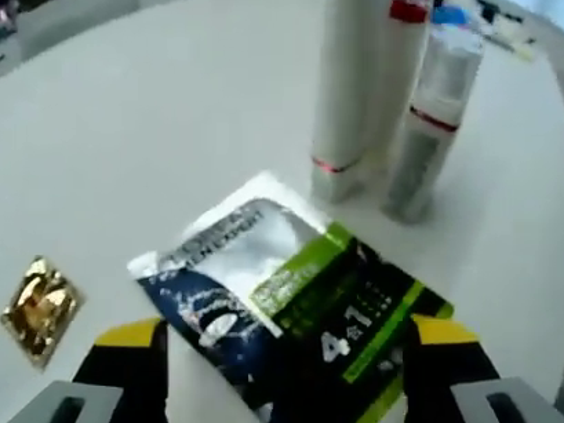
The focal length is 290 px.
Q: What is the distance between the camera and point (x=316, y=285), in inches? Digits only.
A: 6.2
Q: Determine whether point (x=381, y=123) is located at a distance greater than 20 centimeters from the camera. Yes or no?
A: No
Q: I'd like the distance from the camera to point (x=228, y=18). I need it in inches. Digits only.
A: 21.0
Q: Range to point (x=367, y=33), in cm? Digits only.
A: 11.2
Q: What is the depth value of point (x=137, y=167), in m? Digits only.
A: 0.222
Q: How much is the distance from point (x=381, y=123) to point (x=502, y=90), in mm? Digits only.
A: 399
